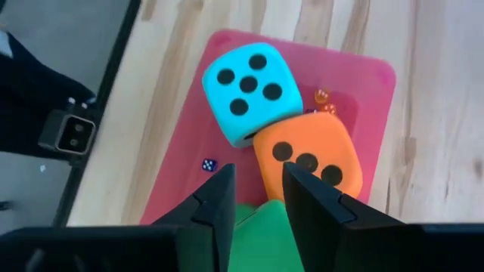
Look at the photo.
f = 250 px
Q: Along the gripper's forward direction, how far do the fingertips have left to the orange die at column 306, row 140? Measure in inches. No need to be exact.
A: 4
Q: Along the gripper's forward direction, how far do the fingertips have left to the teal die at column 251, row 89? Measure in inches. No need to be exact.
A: 5
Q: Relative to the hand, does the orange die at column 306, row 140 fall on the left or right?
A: right
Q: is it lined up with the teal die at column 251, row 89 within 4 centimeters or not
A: Yes
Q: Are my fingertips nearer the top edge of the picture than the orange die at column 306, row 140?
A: No
